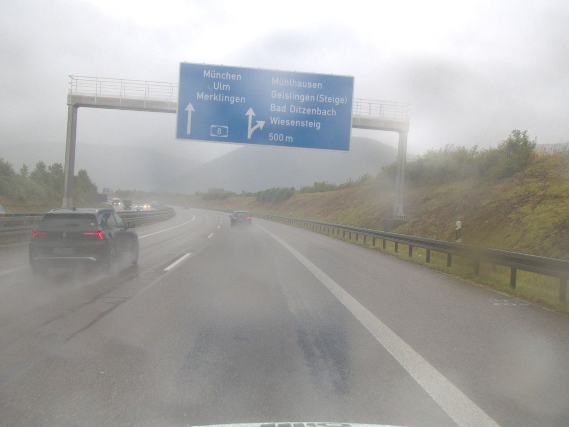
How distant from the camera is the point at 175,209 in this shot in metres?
35.8

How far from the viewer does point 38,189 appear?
37.3ft

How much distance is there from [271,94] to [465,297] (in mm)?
27319

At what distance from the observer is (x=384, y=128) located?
36122 mm

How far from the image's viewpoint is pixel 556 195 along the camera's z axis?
2352cm

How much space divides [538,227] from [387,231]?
610 inches

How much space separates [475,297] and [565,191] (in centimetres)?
1535

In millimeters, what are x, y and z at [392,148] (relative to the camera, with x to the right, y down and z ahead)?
(6760, -3897, 36232)

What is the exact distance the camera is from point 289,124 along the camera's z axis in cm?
3614

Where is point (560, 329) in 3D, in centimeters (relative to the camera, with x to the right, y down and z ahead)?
(366, 146, 768)

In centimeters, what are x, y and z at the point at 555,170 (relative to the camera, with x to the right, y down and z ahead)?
(1287, -195, 2750)

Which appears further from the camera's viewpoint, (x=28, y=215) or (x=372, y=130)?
(x=372, y=130)

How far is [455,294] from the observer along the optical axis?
1052 cm

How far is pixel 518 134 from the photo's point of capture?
32985 mm

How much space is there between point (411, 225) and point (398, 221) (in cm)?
198

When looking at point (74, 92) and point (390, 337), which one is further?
point (74, 92)

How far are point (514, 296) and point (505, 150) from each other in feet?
86.9

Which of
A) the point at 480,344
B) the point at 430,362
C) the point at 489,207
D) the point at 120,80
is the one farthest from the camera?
the point at 120,80

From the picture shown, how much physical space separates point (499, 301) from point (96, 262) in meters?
7.64

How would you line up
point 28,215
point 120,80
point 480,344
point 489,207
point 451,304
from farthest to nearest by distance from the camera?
point 120,80 → point 489,207 → point 28,215 → point 451,304 → point 480,344

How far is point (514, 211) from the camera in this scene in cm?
2517

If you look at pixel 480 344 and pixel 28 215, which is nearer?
pixel 480 344

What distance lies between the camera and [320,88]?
36184 mm
